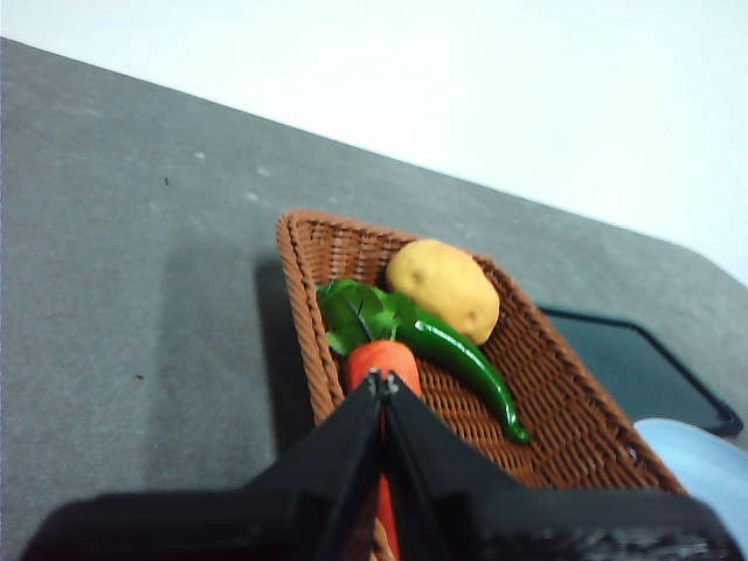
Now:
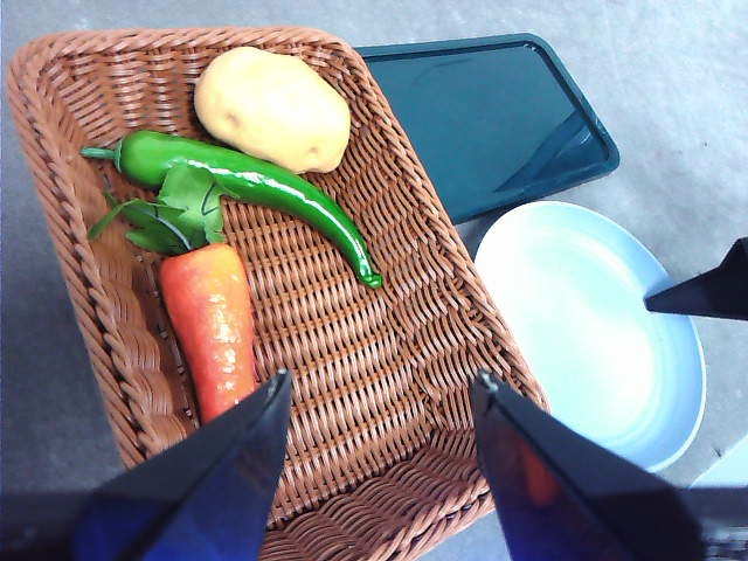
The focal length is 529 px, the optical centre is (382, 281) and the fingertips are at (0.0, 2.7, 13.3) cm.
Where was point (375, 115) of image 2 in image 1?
[520, 304]
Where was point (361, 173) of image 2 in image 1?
[507, 349]
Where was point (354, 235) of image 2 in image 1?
[503, 390]
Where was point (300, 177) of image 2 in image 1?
[460, 335]
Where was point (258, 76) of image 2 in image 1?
[438, 252]
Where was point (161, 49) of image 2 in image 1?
[370, 235]
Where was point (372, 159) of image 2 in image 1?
[517, 338]
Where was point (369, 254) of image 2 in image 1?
[517, 410]
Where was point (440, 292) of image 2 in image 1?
[594, 442]
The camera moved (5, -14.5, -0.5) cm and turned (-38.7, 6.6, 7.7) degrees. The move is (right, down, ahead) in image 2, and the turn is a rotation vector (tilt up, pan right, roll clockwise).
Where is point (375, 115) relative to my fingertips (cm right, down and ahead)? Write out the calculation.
Same point in image 1: (520, 304)
Lens distortion: small
With the camera's turn undone = (520, 304) rotated by (38.7, -6.6, -7.7) degrees = (454, -122)
Disparity in y = -122 - 115 = -237 px
Pixels from centre = -122 - 281 = -403 px
Depth = (focal length × move down - pixels from centre × move ahead) / disparity = (529 × (-14.5) - (-403) × (-0.5)) / (-237) = (-7670.5 - 201.5) / (-237) = -7872 / (-237) = 33.2 cm
Right of the camera = (x - centre x) × depth / focal length = (375 - 382) × 33.2 / 529 = -0.4 cm
Down from the camera = (y - centre y) × depth / focal length = (115 - 281) × 33.2 / 529 = -10.4 cm
Offset = (right, down, depth) - fingertips = (-0.4, -10.4, 33.2) - (0.0, 2.7, 13.3) = (-0.4, -13.1, 19.9) cm
Would closing now pinch that exact spot? no
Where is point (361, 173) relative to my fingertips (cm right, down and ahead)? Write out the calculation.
Same point in image 1: (507, 349)
Lens distortion: small
With the camera's turn undone = (507, 349) rotated by (38.7, -6.6, -7.7) degrees = (439, -55)
Disparity in y = -55 - 173 = -228 px
Pixels from centre = -55 - 281 = -336 px
Depth = (focal length × move down - pixels from centre × move ahead) / disparity = (529 × (-14.5) - (-336) × (-0.5)) / (-228) = (-7670.5 - 168) / (-228) = -7838.5 / (-228) = 34.4 cm
Right of the camera = (x - centre x) × depth / focal length = (361 - 382) × 34.4 / 529 = -1.4 cm
Down from the camera = (y - centre y) × depth / focal length = (173 - 281) × 34.4 / 529 = -7.0 cm
Offset = (right, down, depth) - fingertips = (-1.4, -7.0, 34.4) - (0.0, 2.7, 13.3) = (-1.4, -9.7, 21.1) cm
Would closing now pinch that exact spot? no
